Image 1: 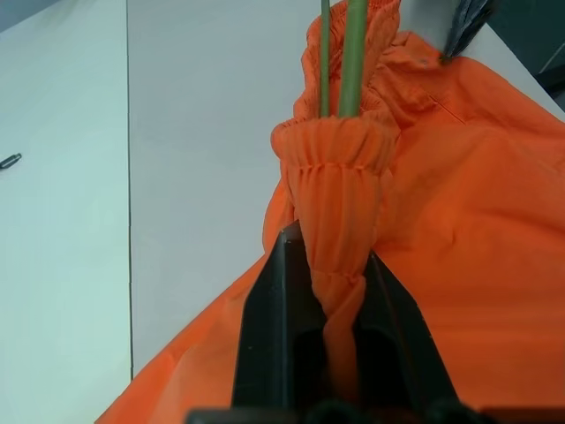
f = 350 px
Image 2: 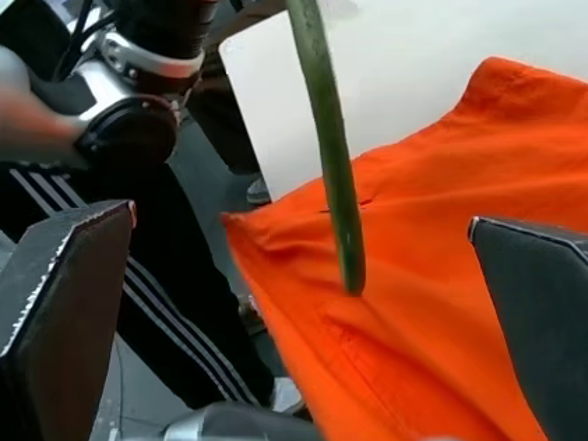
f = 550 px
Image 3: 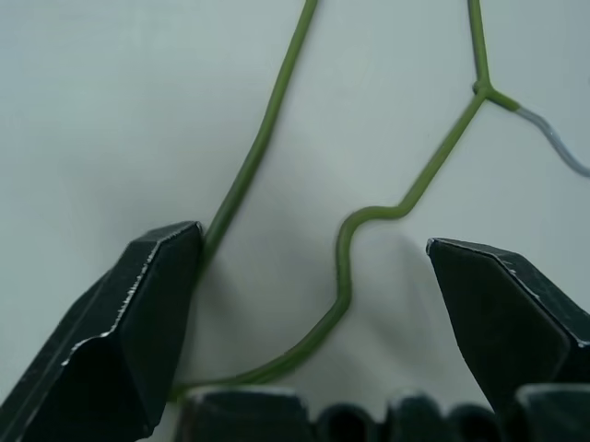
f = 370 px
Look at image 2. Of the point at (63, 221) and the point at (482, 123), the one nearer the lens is the point at (63, 221).
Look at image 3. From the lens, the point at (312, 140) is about 0.12 meters away.
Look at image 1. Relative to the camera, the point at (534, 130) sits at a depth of 0.20 meters.
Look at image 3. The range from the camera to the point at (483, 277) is 0.08 meters.
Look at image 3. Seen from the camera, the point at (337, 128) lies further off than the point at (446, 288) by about 0.03 meters.
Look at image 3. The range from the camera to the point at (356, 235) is 0.11 meters.
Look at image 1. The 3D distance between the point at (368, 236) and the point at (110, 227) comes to 0.34 meters.
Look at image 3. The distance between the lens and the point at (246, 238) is 0.10 meters.
